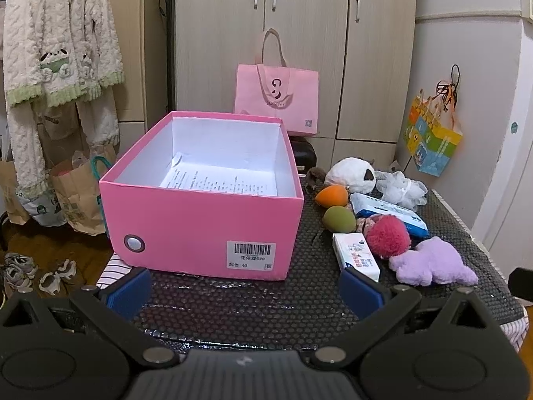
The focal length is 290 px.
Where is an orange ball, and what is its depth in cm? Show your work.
Location: (333, 195)
Edges: (314, 198), (348, 194)
Size in pixels = sqrt((348 - 314)^2 + (198 - 194)^2) = 34 px
Actual size ≈ 5.4 cm
Distance from the camera = focal length * actual size / size in pixels = 290 * 5.4 / 34 = 46.1 cm
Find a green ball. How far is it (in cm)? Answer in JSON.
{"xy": [340, 220], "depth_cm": 37.9}
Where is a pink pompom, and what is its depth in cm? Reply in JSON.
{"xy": [388, 237], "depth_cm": 33.5}
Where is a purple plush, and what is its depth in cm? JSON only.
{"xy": [434, 260], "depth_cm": 29.9}
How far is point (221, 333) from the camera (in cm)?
25.6
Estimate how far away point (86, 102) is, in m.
1.073
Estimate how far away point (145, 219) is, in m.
0.284
